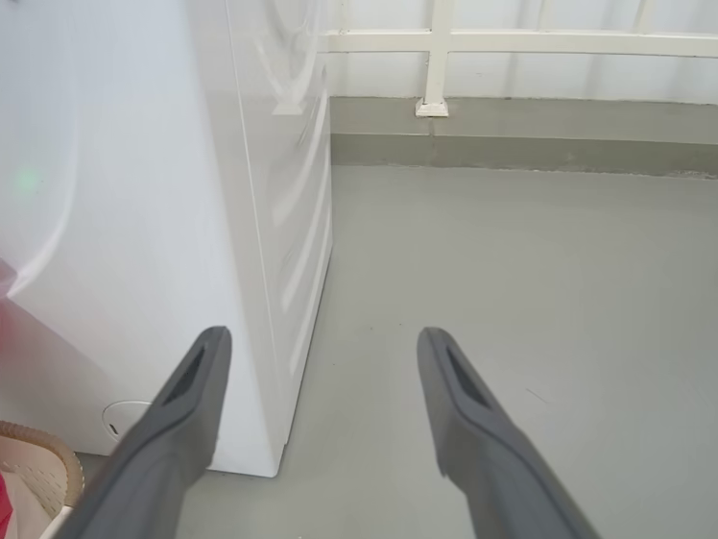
the washing machine seen at (127, 160) / the point at (561, 306) distance (meters): 0.616
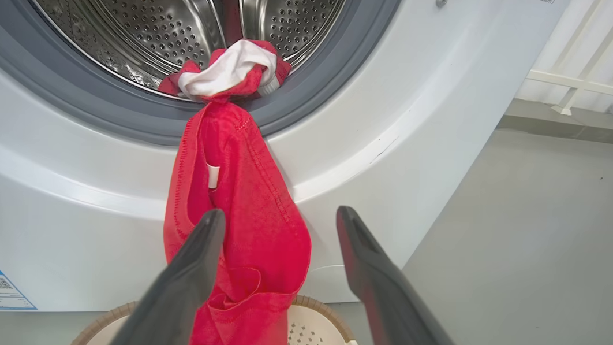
the point at (26, 134) / the washing machine seen at (35, 196) distance (meters): 0.065
